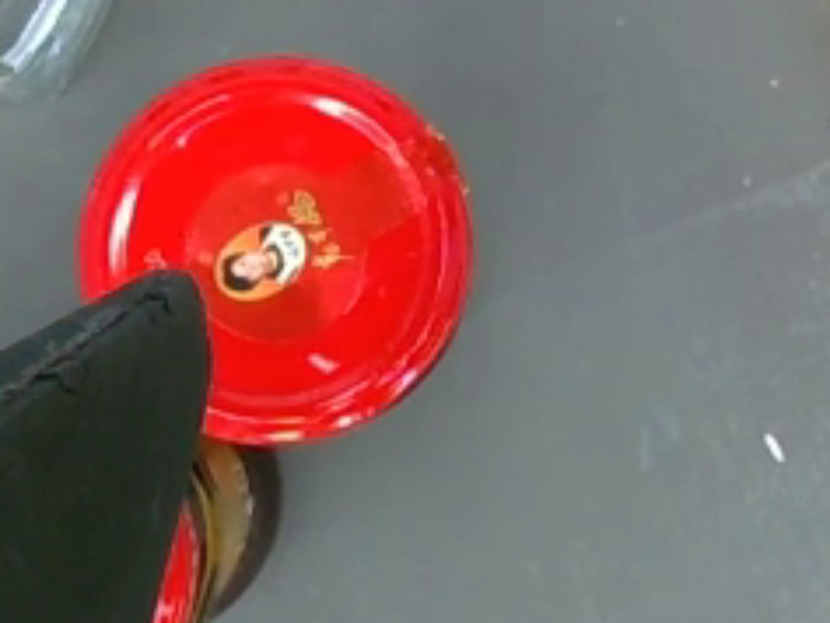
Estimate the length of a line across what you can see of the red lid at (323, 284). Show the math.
True size: about 6.5 cm
Endpoints: (160, 98), (411, 385)
Size in the image = sqrt((411 - 160)^2 + (385 - 98)^2) = 381 px
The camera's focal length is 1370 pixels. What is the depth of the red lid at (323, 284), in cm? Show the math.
Distance from the camera = focal length * true size / size in the image = 1370 * 6.5 / 381 = 23.4 cm
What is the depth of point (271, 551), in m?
0.348
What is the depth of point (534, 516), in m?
0.357
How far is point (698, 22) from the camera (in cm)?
38.3
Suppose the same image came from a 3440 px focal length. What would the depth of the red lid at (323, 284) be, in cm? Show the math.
Distance from the camera = focal length * true size / size in the image = 3440 * 6.5 / 381 = 58.7 cm
